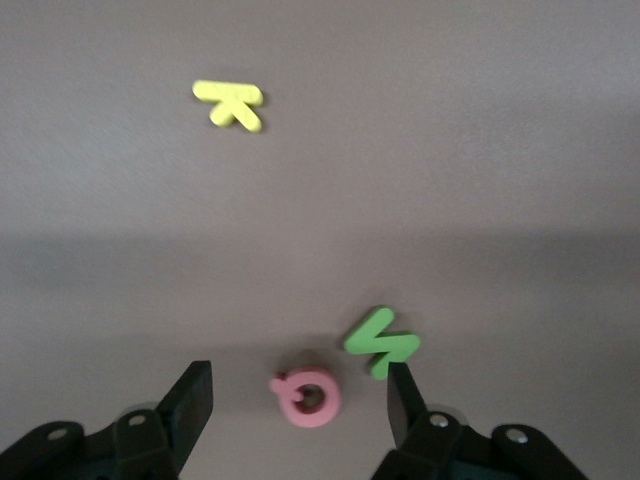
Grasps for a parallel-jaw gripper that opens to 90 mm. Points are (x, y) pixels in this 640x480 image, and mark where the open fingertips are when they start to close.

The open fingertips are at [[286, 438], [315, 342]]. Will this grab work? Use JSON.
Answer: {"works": true}

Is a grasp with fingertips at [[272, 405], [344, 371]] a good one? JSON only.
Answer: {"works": true}

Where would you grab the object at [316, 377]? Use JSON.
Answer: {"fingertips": [[251, 388], [358, 399]]}

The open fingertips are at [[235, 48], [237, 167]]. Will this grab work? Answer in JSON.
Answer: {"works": true}

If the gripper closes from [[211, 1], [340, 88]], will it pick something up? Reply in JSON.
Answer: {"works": false, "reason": "misses"}

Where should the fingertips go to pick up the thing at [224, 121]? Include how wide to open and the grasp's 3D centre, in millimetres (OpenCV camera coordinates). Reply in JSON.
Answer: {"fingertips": [[227, 150], [232, 64]], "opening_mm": 43, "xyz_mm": [-48, -70, 198]}

